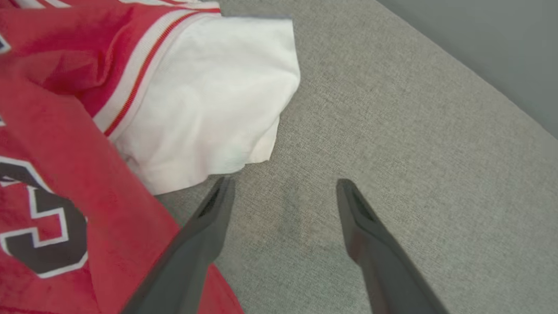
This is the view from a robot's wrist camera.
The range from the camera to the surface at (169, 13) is 5.6in.
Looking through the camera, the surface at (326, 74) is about 7.6in away.
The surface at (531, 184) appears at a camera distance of 8.7in.
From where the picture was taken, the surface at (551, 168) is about 9.1in away.
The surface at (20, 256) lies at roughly 5.2in from the camera.
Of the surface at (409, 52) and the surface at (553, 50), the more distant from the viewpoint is the surface at (553, 50).
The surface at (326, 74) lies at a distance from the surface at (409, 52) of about 3.1in.
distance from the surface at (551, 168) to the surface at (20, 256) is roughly 16.0in
